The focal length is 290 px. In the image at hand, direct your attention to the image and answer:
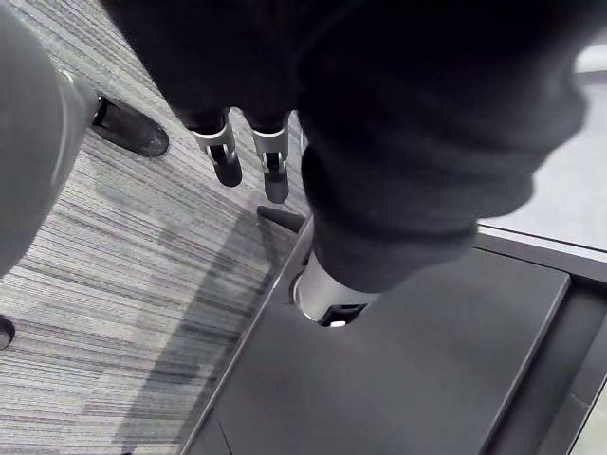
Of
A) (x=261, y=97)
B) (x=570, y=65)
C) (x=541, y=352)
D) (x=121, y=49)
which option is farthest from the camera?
(x=121, y=49)

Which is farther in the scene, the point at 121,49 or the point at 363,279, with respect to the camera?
the point at 121,49

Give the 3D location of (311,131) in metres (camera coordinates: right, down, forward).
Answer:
(0.000, -0.025, 0.067)

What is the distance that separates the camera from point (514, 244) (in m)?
0.243

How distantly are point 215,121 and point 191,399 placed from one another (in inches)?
31.42

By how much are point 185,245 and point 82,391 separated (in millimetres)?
356

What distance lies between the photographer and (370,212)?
0.070 metres

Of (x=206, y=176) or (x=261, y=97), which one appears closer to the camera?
(x=261, y=97)

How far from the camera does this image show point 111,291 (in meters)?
0.556

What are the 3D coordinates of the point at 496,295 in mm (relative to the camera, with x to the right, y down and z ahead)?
(155, 49, 238)

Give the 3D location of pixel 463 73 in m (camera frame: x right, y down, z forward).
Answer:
(0.024, -0.026, 0.045)

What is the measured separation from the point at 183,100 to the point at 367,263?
7.8 centimetres

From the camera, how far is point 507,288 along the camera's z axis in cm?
23.4

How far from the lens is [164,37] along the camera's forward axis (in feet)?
0.217

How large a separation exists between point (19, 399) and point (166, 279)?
32.9 centimetres

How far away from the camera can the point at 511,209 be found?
6.8 cm

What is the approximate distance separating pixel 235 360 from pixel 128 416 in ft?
1.327

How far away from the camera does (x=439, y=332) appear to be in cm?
25.7

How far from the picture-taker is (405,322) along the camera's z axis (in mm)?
282

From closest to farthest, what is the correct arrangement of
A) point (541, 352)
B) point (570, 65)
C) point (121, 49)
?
point (570, 65)
point (541, 352)
point (121, 49)

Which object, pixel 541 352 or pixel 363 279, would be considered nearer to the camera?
pixel 363 279

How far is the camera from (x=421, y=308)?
0.276 meters

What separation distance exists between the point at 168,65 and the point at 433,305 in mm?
271
